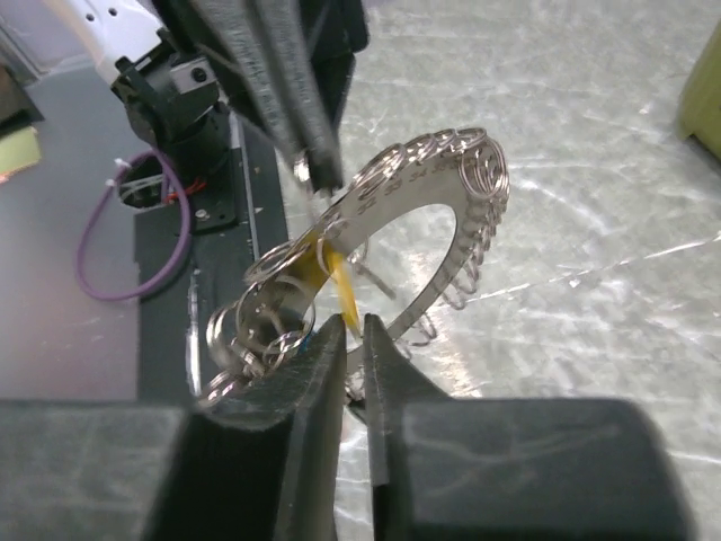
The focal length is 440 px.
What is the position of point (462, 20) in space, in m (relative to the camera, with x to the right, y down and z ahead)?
(0.134, -0.354, 0.630)

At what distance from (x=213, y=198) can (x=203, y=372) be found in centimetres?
19.6

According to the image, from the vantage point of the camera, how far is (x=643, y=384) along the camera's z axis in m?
0.36

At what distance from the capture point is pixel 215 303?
1.412 feet

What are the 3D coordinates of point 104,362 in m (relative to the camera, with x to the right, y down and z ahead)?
(-0.247, 0.088, 0.409)

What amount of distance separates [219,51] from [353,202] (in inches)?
2.87

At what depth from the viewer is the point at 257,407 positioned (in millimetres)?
75

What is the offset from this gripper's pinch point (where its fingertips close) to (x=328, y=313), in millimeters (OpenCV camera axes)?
(-33, 24, 268)

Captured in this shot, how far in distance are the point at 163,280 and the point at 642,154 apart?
0.53 metres

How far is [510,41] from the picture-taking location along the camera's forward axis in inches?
23.54

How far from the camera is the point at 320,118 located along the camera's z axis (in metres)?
0.12

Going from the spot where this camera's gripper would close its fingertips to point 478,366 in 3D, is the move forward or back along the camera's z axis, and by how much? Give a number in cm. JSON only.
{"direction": "forward", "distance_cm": 23.2}

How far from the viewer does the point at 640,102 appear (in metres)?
0.52

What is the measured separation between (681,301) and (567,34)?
0.40 m

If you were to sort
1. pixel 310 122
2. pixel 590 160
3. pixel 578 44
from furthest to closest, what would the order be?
pixel 578 44, pixel 590 160, pixel 310 122

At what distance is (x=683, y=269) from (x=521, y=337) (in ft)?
0.56

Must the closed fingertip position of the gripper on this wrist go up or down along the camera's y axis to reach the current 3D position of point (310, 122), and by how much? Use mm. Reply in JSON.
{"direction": "up", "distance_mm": 56}

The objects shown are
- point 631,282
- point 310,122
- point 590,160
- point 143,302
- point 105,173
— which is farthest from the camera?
point 105,173

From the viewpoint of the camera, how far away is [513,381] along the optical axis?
37.3 centimetres

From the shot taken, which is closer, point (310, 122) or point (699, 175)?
point (310, 122)

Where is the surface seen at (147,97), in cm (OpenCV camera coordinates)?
(-19.6, -15.1, 38.9)

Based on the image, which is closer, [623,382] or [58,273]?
[623,382]

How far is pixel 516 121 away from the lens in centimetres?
52.2

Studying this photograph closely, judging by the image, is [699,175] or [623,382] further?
[699,175]

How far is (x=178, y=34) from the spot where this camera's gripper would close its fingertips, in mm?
128

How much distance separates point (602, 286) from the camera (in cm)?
40.9

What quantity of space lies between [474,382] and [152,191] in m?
0.41
